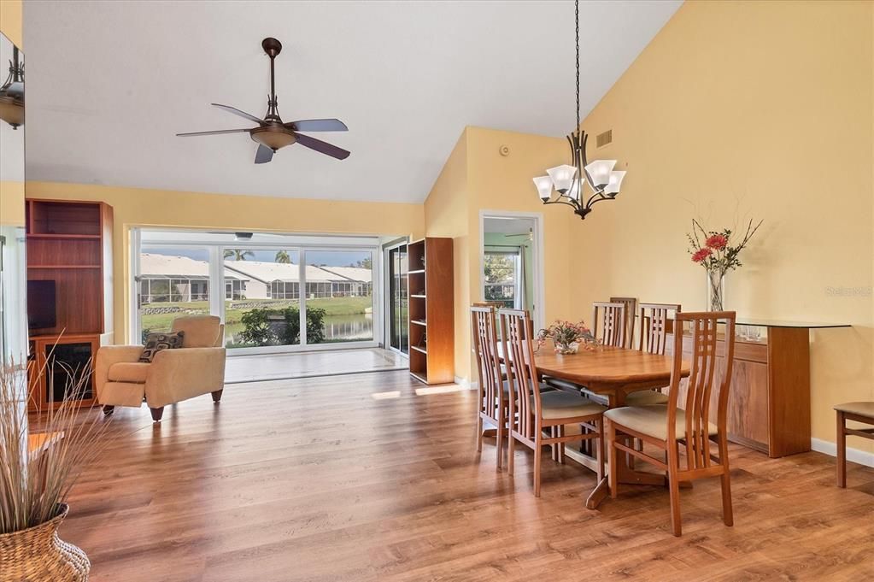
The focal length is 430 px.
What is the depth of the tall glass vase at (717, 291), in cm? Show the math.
Endpoints: (716, 270), (716, 311)
Actual size: about 35.7 cm
Size in pixels = 311 - 270 = 41 px
Depth = focal length * actual size / size in pixels = 430 * 35.7 / 41 = 374.4 cm
